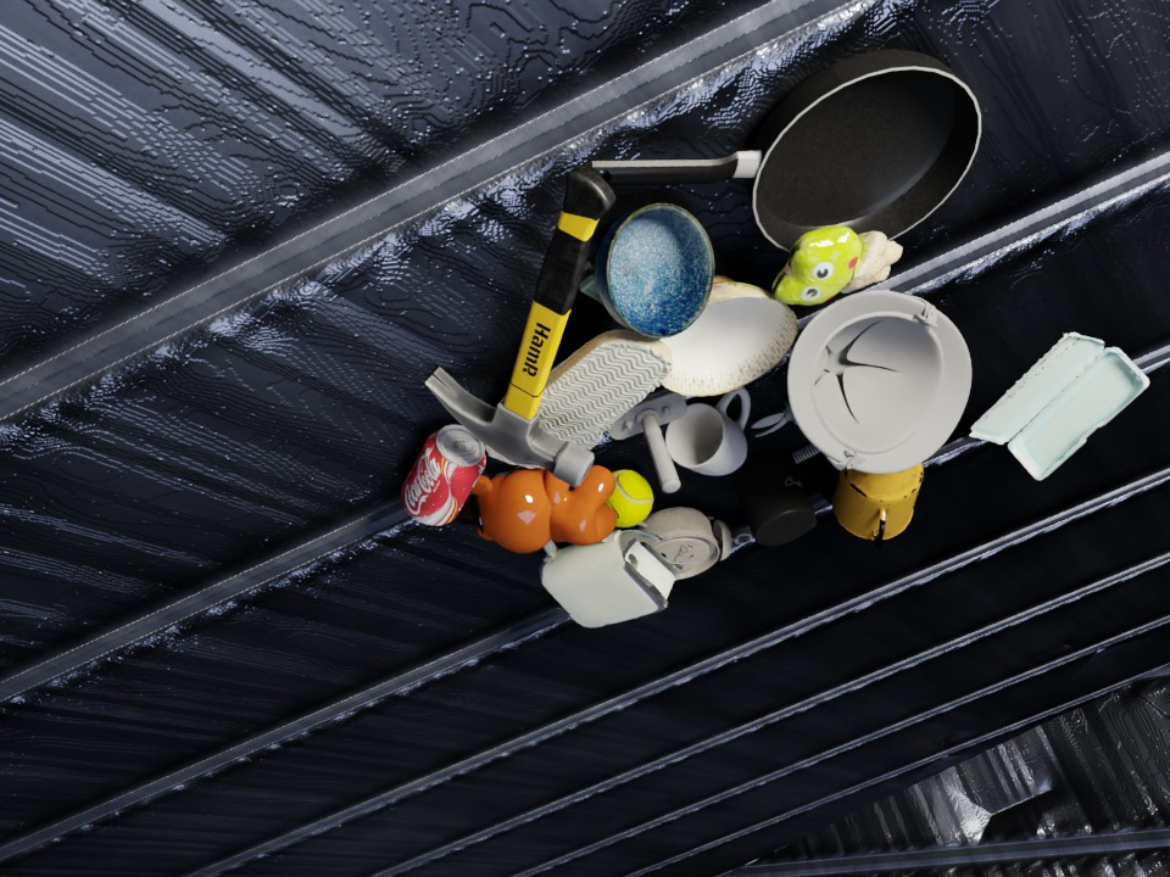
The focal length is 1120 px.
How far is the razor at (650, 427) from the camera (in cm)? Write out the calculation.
Opposite edges: (664, 393), (664, 493)
Physical size across the line of sight ≈ 10.4 cm
Size in pixels = 493 - 393 = 100 px
Depth = focal length × physical size / size in pixels = 1120 × 10.4 / 100 = 116.5 cm
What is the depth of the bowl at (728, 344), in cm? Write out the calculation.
Opposite edges: (763, 289), (671, 391)
Physical size across the line of sight ≈ 13.2 cm
Size in pixels = √((763 - 671)² + (391 - 289)²) = 137 px
Depth = focal length × physical size / size in pixels = 1120 × 13.2 / 137 = 107.9 cm
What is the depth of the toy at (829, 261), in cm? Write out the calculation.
Opposite edges: (772, 296), (901, 247)
Physical size across the line of sight ≈ 12.4 cm
Size in pixels = √((901 - 772)² + (296 - 247)²) = 138 px
Depth = focal length × physical size / size in pixels = 1120 × 12.4 / 138 = 100.6 cm
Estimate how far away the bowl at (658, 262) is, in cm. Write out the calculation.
Opposite edges: (653, 203), (653, 339)
Physical size across the line of sight ≈ 11.8 cm
Size in pixels = 339 - 203 = 136 px
Depth = focal length × physical size / size in pixels = 1120 × 11.8 / 136 = 97.2 cm
